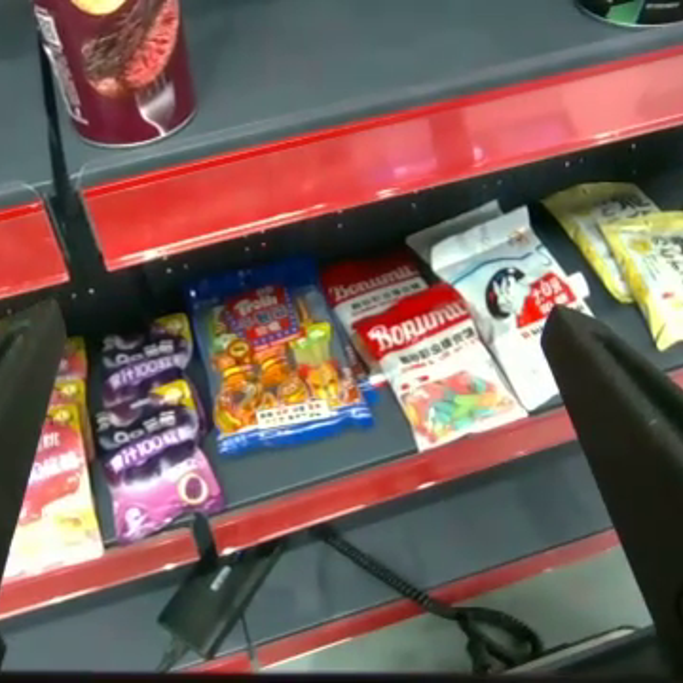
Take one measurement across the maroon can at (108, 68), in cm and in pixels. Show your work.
Physical size ≈ 5.9 cm
Edges: (55, 77), (184, 56)
Size in the image = sqrt((184 - 55)^2 + (77 - 56)^2) = 131 px
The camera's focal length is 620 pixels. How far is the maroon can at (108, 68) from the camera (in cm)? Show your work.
Distance = focal length * physical size / size in the image = 620 * 5.9 / 131 = 27.9 cm
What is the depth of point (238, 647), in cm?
91.6
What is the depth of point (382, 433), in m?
0.652
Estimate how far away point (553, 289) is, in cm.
70.1
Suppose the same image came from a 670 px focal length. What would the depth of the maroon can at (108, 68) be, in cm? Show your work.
Distance = focal length * physical size / size in the image = 670 * 5.9 / 131 = 30.2 cm
